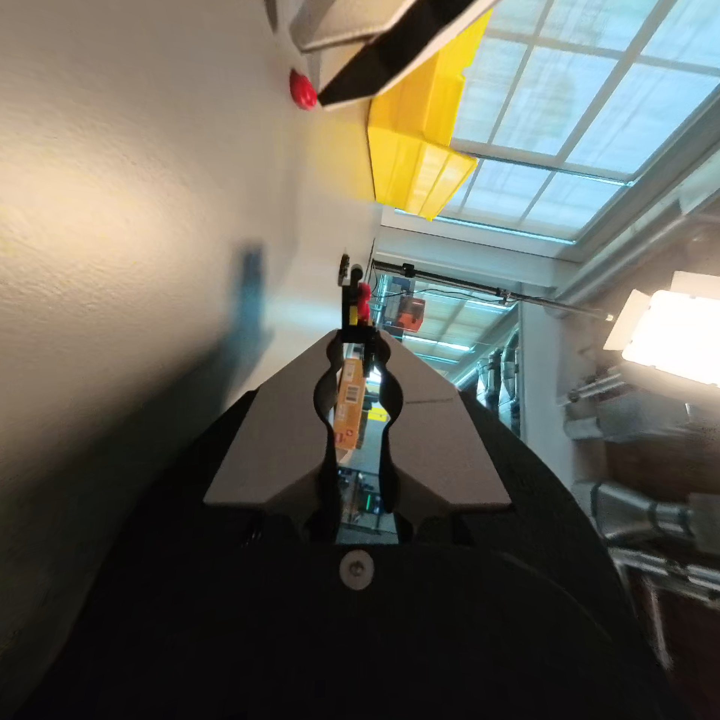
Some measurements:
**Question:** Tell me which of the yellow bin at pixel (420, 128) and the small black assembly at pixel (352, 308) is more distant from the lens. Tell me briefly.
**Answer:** It would be the yellow bin.

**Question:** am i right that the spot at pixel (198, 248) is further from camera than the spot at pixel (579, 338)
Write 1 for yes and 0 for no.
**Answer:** 0

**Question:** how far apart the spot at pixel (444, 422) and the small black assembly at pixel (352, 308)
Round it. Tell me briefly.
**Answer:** That's roughly 6 cm.

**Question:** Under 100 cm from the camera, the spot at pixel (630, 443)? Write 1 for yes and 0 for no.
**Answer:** 0

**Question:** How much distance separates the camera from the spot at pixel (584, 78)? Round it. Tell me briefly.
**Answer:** Maybe 218 cm.

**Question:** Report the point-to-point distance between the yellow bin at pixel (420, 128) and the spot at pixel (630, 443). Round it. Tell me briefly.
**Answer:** ~361 cm

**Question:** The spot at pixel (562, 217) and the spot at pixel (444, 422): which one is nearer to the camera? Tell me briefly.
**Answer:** the spot at pixel (444, 422)

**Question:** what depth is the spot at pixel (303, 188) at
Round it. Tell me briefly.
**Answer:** I'd estimate 14 cm.

